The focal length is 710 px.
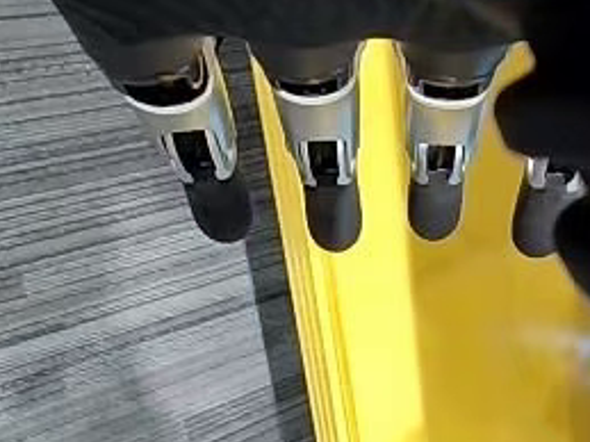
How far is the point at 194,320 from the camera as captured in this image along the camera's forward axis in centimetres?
72.8

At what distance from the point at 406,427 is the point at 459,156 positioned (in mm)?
491

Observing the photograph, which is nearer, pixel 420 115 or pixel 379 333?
pixel 420 115

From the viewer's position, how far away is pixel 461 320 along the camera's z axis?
63.0cm

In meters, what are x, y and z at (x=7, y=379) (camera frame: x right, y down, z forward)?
(-0.253, 0.141, 0.648)

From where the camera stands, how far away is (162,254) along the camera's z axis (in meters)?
0.711

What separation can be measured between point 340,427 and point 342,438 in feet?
0.035

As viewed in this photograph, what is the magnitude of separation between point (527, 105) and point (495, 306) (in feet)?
2.010

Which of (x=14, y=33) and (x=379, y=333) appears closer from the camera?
(x=379, y=333)

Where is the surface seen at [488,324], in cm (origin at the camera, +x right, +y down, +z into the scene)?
(17.9, 9.3, 64.5)

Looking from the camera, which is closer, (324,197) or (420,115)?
(420,115)

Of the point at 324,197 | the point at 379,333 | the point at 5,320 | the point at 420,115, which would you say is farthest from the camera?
the point at 5,320

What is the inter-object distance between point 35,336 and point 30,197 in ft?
0.393

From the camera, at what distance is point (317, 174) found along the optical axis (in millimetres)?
175

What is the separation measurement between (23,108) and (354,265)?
0.303 metres

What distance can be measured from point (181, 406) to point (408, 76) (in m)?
0.629

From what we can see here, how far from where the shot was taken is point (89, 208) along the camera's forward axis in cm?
67.9

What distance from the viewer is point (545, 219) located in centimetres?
16.4

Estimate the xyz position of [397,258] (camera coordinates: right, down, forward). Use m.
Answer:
(0.085, 0.030, 0.593)

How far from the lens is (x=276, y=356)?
77.5cm

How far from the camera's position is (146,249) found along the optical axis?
703 millimetres

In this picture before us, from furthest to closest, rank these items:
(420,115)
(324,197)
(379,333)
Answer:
(379,333) > (324,197) > (420,115)

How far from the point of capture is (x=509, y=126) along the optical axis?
68mm
